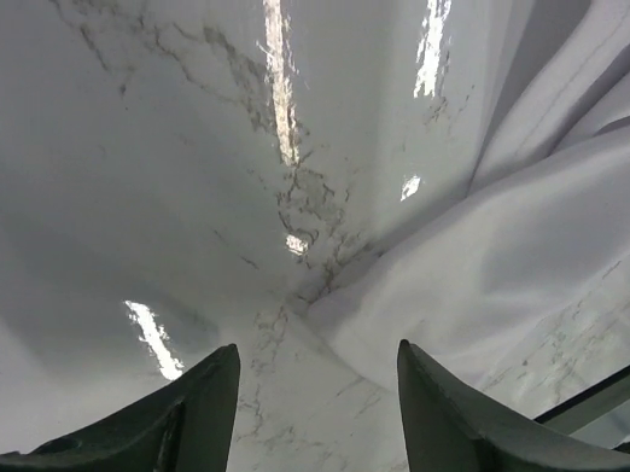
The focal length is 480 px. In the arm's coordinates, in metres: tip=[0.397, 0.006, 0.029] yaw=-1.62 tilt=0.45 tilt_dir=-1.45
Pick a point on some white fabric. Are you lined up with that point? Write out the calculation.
White fabric: at (511, 256)
Going straight down, the gripper lands at: (292, 311)
Offset right in the picture ≈ 0.086 m
Offset up in the picture ≈ -0.001 m
Picture right, in the arm's axes = (cos(yaw), sin(yaw)) = (cos(-1.62), sin(-1.62)) = (-0.049, -0.999)
Picture up, in the arm's axes = (-sin(yaw), cos(yaw)) = (0.999, -0.049)
Move = offset right × picture right + offset up × picture up = 0.086 × (-0.049, -0.999) + (-0.001) × (0.999, -0.049) = (-0.005, -0.086) m
New position = tip + move = (0.397, 0.006) + (-0.005, -0.086) = (0.392, -0.080) m
Length of the move = √((-0.005)² + (-0.086)²) = 0.086 m
Lined up (within 0.02 m)? 0.086 ≥ 0.02, so no
